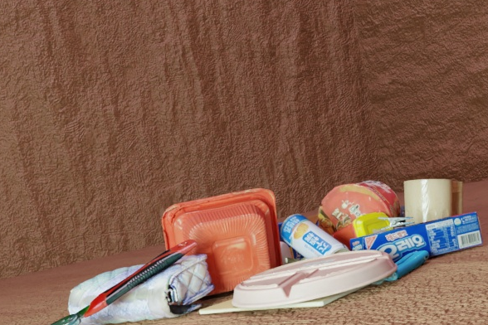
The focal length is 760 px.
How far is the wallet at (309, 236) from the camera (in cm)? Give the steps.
Edges: (307, 219), (306, 258)
Actual size parallel to the image plane ≈ 7.5 cm
Size in pixels = √((307 − 306)² + (258 − 219)²) = 39 px
Distance from the camera = focal length × actual size / size in pixels = 760 × 7.5 / 39 = 146.2 cm
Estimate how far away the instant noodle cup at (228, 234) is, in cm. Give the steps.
Edges: (164, 245), (277, 223)
Actual size parallel to the image plane ≈ 18.1 cm
Size in pixels = √((277 − 164)² + (245 − 223)²) = 115 px
Distance from the camera = focal length × actual size / size in pixels = 760 × 18.1 / 115 = 119.6 cm
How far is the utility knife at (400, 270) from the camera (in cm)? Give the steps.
Edges: (376, 283), (427, 251)
Actual size parallel to the image plane ≈ 8.5 cm
Size in pixels = √((427 − 376)² + (283 − 251)²) = 60 px
Distance from the camera = focal length × actual size / size in pixels = 760 × 8.5 / 60 = 107.7 cm
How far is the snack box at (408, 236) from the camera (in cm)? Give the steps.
Edges: (350, 248), (479, 222)
Actual size parallel to the image plane ≈ 20.6 cm
Size in pixels = √((479 − 350)² + (248 − 222)²) = 132 px
Distance from the camera = focal length × actual size / size in pixels = 760 × 20.6 / 132 = 118.6 cm
